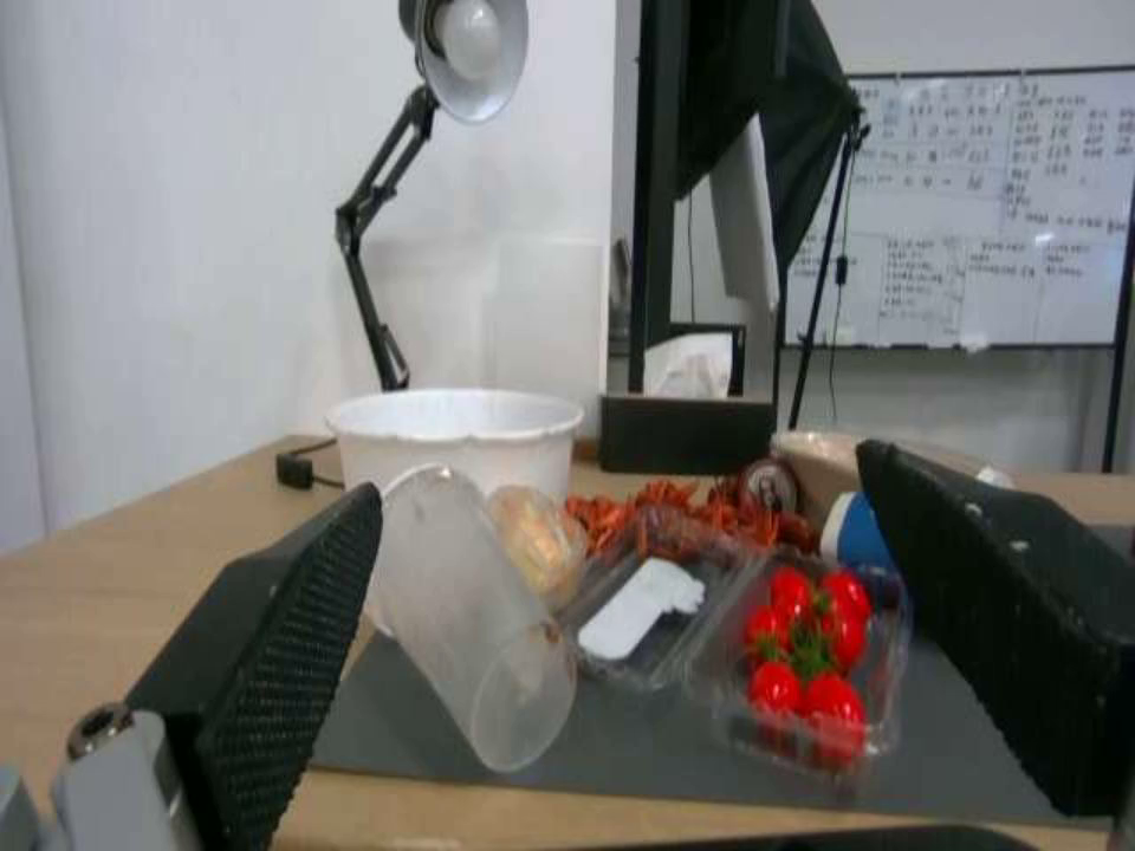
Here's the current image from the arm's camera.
The plastic cup at x=462, y=612 is roughly 2.6 inches across.
